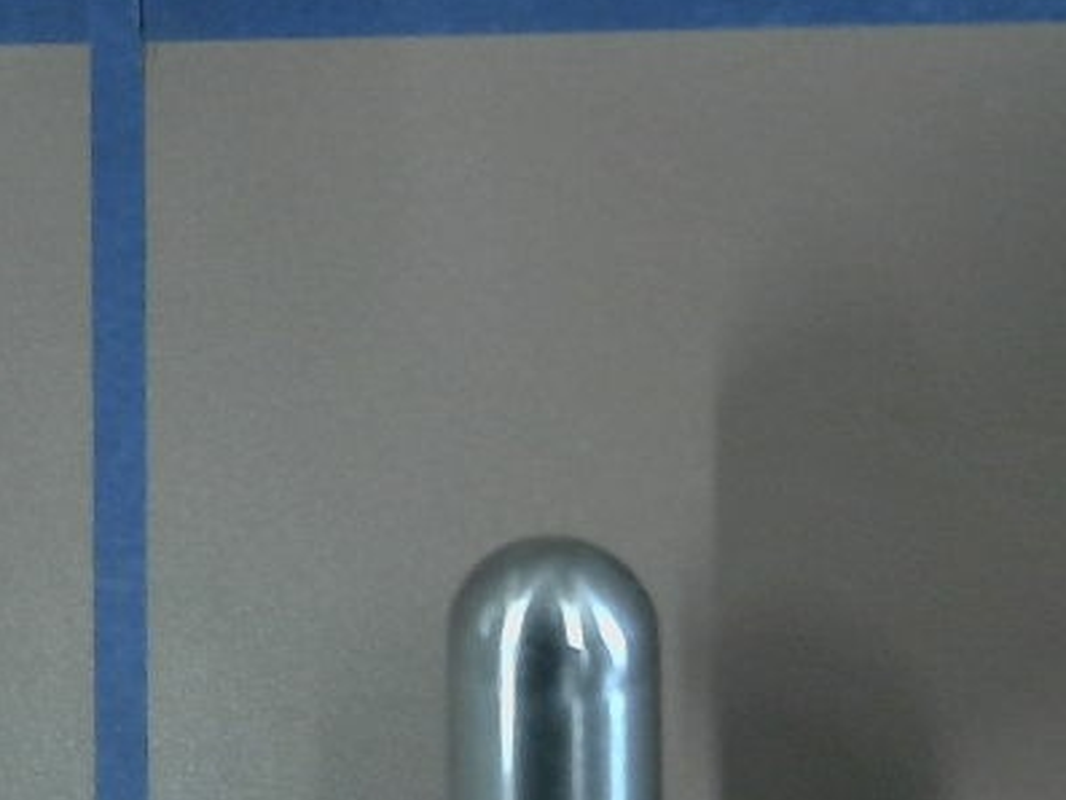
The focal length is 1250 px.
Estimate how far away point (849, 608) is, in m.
0.172
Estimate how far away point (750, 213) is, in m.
0.173
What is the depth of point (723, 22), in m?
0.172
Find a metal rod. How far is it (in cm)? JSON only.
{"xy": [551, 648], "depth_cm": 13.4}
